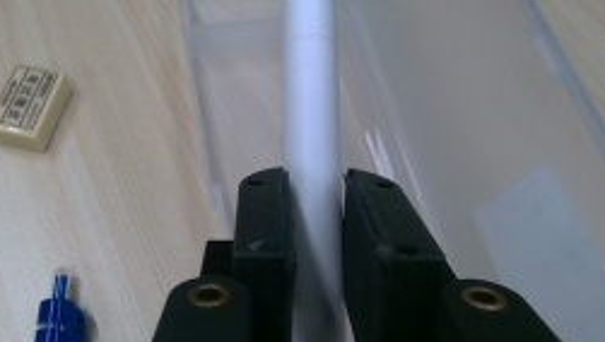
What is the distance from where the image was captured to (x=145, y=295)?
0.595 ft

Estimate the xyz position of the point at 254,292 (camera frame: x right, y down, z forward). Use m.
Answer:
(-0.007, 0.016, 0.070)

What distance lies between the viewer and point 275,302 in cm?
7.1

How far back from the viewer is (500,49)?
6.23 inches

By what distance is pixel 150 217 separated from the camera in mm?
195

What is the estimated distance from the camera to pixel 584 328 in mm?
137

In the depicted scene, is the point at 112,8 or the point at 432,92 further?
the point at 112,8

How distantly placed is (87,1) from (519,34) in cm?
18.8

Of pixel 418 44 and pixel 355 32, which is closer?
pixel 418 44

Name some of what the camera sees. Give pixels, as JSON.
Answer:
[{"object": "clear case", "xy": [478, 126]}]

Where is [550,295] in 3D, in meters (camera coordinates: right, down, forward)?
(0.067, 0.034, 0.146)

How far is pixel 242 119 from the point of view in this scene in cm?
22.0

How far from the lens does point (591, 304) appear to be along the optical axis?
13.5 cm

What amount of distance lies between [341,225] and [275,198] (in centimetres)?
1.5

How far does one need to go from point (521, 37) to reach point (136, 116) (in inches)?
5.72

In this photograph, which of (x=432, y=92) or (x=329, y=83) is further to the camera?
(x=432, y=92)

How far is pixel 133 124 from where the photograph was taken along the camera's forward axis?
212 millimetres

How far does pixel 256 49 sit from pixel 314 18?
0.472ft
